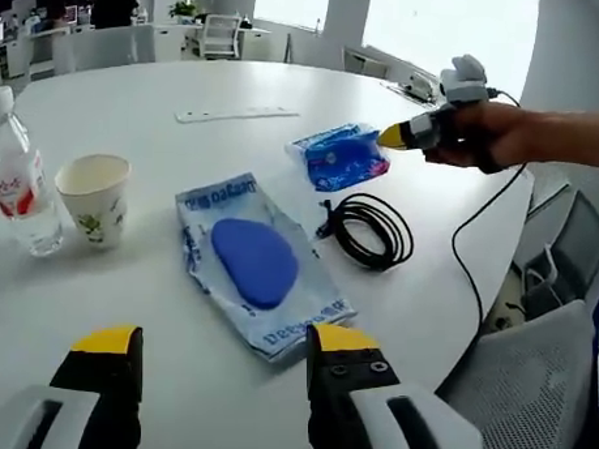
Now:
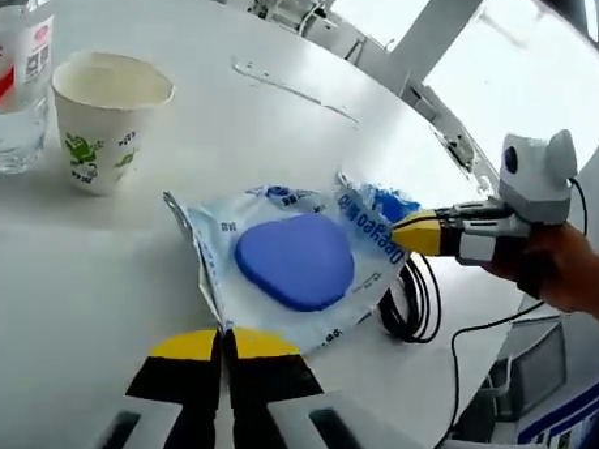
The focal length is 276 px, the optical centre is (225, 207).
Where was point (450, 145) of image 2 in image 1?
[406, 89]
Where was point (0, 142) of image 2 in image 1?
[34, 236]
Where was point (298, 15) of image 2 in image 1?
[227, 36]
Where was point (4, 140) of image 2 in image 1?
[36, 234]
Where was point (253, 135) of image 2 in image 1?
[206, 167]
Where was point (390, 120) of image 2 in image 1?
[334, 98]
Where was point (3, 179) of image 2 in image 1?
[40, 260]
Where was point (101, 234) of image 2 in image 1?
[121, 270]
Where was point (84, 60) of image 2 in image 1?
[69, 167]
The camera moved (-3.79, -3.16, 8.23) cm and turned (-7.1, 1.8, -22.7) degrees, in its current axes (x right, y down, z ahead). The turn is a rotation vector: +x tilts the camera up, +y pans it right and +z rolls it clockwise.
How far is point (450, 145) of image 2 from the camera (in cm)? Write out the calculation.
Same point in image 1: (406, 89)
Lens distortion: too large to triangulate
Depth ≈ 117.0 cm
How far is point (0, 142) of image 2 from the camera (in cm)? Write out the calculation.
Same point in image 1: (34, 236)
Lens distortion: too large to triangulate
Depth ≈ 13.4 cm
